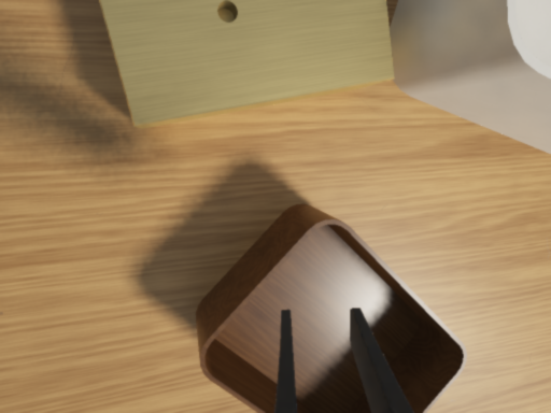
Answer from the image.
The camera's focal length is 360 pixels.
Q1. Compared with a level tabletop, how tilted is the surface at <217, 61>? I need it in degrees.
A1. 0 deg

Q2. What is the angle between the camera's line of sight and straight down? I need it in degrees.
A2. 18 deg

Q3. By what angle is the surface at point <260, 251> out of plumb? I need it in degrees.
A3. 0 deg

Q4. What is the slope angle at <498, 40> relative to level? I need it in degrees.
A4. 90 deg

